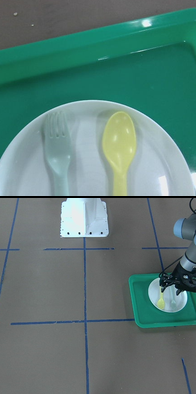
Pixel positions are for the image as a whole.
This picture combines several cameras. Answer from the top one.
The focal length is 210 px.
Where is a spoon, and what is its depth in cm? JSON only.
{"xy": [120, 145], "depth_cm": 20.1}
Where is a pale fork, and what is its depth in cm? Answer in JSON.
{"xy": [59, 150], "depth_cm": 20.1}
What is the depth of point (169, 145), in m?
0.199
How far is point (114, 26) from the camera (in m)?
0.201
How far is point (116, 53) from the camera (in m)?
0.228
